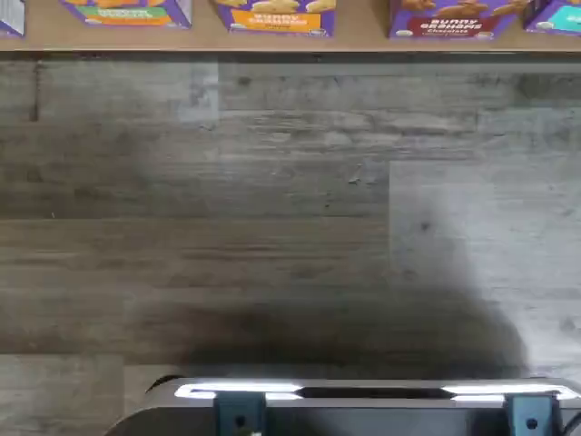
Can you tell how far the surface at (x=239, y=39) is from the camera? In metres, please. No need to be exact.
0.72 m
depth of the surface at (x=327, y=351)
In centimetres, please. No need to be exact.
79 cm
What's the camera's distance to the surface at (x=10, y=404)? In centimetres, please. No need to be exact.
81 cm
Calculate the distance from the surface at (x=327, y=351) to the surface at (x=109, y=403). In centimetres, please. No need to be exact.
33 cm
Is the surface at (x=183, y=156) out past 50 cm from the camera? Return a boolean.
true
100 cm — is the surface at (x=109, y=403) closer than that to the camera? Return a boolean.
true
